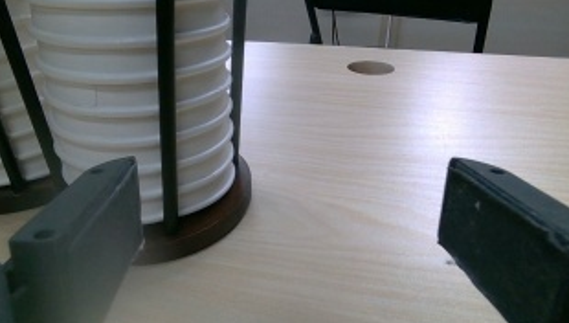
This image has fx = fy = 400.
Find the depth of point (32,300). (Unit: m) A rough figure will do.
I'd say 0.06 m.
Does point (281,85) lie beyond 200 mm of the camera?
yes
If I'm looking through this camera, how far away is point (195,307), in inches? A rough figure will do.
About 6 in.
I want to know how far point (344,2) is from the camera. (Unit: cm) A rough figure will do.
Looks like 101 cm.
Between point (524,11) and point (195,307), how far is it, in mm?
I'd say 1576 mm.
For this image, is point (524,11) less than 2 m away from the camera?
yes
